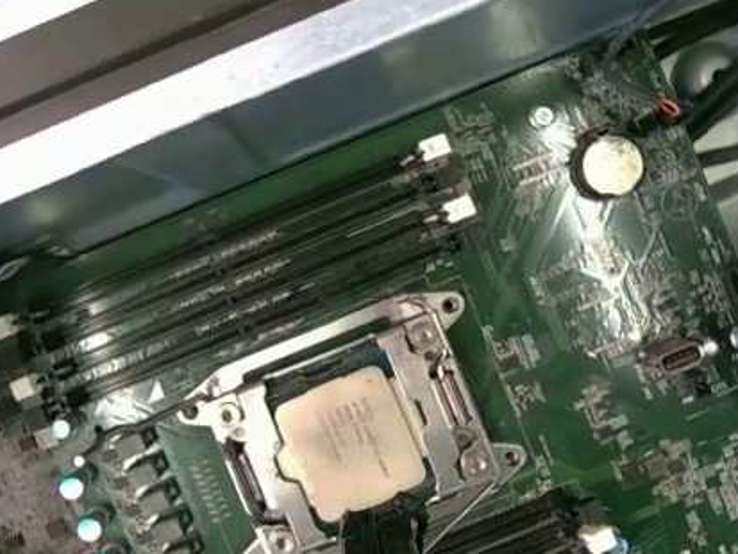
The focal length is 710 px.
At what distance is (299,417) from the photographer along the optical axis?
233 mm

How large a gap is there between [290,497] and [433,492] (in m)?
0.047

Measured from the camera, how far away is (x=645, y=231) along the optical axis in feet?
0.802

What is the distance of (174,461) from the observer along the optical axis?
0.788 ft

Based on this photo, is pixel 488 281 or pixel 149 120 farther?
pixel 488 281

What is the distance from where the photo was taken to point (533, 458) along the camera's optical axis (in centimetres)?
24.6

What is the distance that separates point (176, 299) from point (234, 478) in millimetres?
63

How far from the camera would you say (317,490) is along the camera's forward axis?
0.235m

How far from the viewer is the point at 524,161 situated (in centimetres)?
24.1

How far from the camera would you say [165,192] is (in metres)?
0.202

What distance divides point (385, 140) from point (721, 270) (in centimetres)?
12.3

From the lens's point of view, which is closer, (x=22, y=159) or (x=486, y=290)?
(x=22, y=159)

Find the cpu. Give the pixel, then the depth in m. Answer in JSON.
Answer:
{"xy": [340, 438], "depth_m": 0.234}

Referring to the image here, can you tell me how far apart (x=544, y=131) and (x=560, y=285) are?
5.2 centimetres

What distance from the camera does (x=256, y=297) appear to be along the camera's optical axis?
0.237 meters

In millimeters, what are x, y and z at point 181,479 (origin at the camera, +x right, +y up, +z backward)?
(-64, -69, -241)

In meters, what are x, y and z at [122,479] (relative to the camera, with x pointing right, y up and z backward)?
(-0.084, -0.069, -0.238)
